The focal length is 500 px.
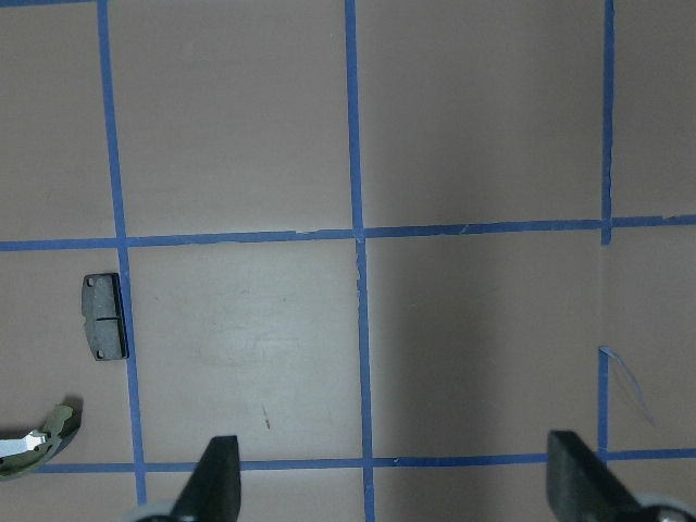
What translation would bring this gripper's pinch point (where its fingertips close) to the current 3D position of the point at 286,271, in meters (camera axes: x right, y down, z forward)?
(-0.077, -0.049, 0.345)

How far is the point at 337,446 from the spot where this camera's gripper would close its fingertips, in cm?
38.8

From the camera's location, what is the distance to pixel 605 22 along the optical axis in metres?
0.473

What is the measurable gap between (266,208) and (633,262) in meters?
0.365

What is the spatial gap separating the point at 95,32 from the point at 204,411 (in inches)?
15.41

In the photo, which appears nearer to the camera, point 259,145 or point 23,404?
point 259,145

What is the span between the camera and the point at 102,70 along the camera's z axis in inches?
19.26

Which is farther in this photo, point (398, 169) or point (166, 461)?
point (166, 461)

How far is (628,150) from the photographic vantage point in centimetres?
48.5

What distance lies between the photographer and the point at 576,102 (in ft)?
1.579

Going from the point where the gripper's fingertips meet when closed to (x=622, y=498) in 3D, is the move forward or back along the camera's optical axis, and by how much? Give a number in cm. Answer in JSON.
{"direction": "back", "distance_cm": 5.0}

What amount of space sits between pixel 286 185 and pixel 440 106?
168 mm

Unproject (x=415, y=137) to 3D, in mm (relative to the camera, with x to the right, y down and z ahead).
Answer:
(63, -122, 489)

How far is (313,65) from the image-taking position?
48.4 cm

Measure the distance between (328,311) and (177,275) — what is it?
0.157m

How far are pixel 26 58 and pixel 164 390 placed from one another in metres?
0.356

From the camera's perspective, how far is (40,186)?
1.650 feet

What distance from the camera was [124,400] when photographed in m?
0.524

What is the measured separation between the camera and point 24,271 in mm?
512

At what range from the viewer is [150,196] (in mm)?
501

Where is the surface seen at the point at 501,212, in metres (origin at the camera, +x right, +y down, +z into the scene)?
(0.148, -0.049, 0.494)

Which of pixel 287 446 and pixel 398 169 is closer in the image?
pixel 398 169

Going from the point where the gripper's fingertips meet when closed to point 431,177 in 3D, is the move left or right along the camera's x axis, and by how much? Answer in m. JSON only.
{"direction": "right", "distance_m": 0.066}

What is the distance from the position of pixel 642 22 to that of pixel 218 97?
0.409 m

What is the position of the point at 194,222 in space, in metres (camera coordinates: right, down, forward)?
(-0.156, -0.041, 0.503)
